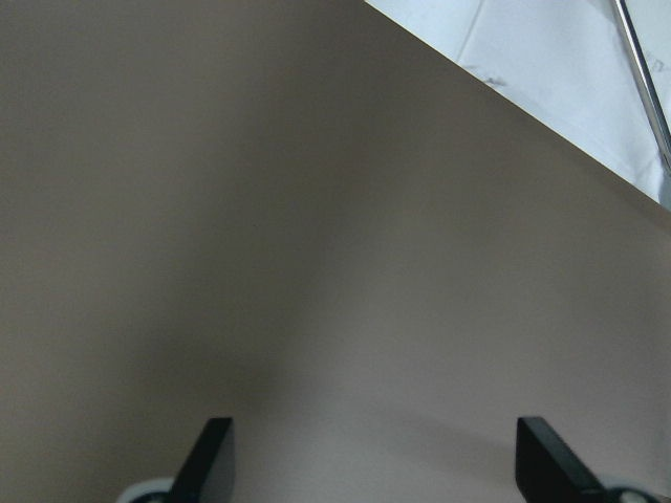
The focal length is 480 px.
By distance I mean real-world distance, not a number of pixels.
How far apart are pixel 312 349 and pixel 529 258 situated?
0.23 meters

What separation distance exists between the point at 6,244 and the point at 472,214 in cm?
36.2

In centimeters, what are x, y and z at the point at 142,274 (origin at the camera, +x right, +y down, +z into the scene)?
(-13.3, 1.7, 33.2)

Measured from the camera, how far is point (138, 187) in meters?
0.34

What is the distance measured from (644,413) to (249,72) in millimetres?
501

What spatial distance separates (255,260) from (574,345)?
1.055 feet

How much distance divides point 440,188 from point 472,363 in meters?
0.16

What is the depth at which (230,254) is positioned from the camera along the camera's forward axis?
0.36m

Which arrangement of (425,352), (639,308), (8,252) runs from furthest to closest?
(639,308), (425,352), (8,252)

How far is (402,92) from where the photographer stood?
0.44m

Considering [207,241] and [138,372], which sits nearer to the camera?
[138,372]

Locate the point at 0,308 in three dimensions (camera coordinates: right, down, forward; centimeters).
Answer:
(-20.6, 3.6, 29.7)

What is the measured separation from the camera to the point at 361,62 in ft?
1.42

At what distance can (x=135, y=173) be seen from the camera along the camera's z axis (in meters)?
0.34

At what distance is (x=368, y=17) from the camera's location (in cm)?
44.5

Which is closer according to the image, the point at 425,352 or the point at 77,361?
the point at 77,361

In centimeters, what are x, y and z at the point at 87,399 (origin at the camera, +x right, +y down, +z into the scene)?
(-15.6, 9.4, 30.4)

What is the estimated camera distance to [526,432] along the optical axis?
5.26 inches

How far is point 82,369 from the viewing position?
306 mm

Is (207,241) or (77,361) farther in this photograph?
(207,241)

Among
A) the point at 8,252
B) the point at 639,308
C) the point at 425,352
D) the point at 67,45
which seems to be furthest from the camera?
the point at 639,308

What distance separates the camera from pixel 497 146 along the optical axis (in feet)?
1.53

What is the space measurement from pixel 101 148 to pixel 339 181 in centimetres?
17.9
